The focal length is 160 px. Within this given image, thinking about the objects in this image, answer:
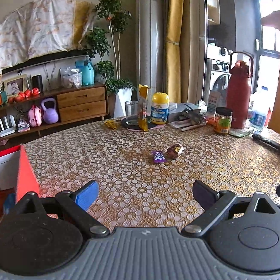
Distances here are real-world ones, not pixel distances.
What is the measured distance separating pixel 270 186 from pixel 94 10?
1911mm

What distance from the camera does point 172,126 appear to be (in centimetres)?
54.7

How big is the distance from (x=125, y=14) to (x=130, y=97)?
924 mm

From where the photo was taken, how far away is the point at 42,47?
1.186 metres

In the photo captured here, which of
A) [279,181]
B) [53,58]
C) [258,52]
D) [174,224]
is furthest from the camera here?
[258,52]

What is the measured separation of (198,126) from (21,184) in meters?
0.534

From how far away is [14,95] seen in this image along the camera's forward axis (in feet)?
4.328

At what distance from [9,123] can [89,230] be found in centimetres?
191.4

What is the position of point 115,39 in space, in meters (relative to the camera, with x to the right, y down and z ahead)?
(-0.271, -1.053, 1.441)

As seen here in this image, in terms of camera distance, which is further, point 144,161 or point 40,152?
point 40,152

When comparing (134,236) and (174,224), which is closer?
(134,236)

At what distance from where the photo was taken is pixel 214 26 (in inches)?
67.38

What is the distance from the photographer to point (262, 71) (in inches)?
72.62

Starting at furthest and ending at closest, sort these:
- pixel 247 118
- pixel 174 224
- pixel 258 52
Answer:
1. pixel 258 52
2. pixel 247 118
3. pixel 174 224

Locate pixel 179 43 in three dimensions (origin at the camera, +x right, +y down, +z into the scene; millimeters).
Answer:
(393, -984, 1394)

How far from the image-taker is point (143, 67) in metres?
1.546

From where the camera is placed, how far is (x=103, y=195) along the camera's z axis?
28.2 cm

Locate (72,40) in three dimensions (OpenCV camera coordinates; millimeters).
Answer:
(-707, -1021, 1333)

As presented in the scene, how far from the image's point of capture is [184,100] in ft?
5.203

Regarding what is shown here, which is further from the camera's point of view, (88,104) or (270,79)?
(270,79)

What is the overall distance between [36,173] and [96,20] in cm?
166.0

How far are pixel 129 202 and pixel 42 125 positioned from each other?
4.993 ft

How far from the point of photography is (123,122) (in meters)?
0.574
